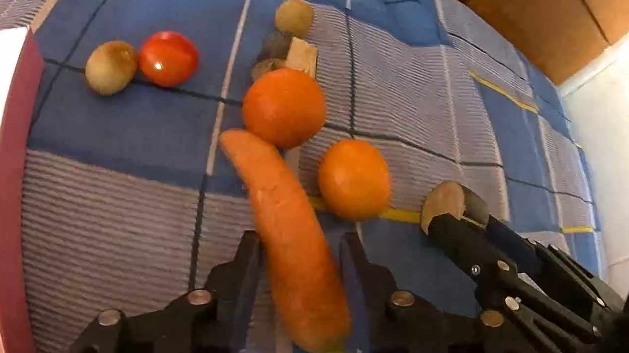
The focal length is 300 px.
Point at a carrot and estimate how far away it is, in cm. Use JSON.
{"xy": [308, 294], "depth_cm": 10.2}
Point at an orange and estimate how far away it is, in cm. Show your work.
Location: (354, 180)
Edge pixels: (354, 139), (354, 220)
Apparent span = 220 − 139 = 81 px
True span ≈ 3.8 cm
Depth = focal length × true span ÷ apparent span = 300 × 3.8 ÷ 81 = 14.1 cm
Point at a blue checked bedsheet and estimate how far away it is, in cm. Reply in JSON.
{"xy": [132, 205], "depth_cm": 11.4}
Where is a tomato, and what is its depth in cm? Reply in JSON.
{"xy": [168, 58], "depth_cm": 13.0}
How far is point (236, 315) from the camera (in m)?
0.073
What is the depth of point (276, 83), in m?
0.124
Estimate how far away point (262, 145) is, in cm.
13.0
